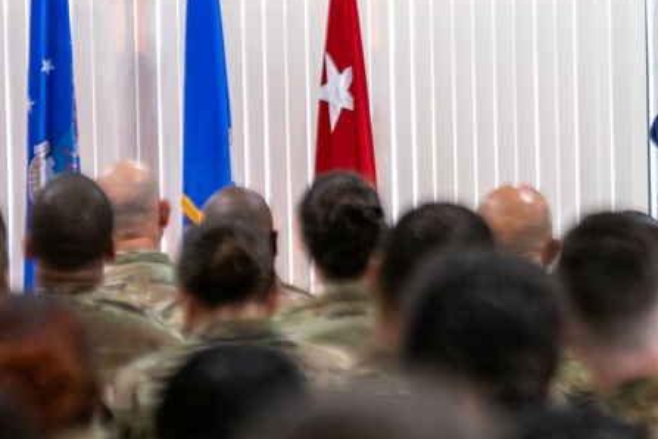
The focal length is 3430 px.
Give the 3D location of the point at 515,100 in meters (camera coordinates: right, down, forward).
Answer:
(0.81, -0.52, 14.94)

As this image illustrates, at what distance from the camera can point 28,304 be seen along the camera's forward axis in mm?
4119

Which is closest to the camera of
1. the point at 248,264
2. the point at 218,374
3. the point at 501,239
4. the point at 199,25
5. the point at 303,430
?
the point at 303,430

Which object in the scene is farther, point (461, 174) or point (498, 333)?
point (461, 174)

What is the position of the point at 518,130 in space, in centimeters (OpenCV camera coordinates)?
(83, -39, 1495)

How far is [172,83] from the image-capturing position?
14.6 meters

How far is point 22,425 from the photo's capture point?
7.41 ft

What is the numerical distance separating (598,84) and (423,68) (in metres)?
0.77

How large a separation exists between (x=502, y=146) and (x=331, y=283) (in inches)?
306

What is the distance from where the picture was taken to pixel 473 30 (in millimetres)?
14900

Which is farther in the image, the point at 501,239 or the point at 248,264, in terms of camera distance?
the point at 501,239

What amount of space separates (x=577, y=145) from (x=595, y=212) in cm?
890

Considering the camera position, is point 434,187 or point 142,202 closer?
point 142,202

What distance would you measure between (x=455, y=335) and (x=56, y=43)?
32.2ft

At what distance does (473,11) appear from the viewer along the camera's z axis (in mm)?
14902

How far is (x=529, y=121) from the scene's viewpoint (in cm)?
1496

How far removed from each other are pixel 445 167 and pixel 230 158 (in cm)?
130

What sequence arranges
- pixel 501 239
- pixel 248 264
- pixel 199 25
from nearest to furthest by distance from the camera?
pixel 248 264 → pixel 501 239 → pixel 199 25

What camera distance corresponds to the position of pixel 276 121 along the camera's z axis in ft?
48.6

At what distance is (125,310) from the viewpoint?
22.3ft

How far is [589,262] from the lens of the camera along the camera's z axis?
4.91m

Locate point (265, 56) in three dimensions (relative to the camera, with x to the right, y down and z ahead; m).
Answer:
(-0.27, -0.70, 14.78)

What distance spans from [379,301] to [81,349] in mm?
1762
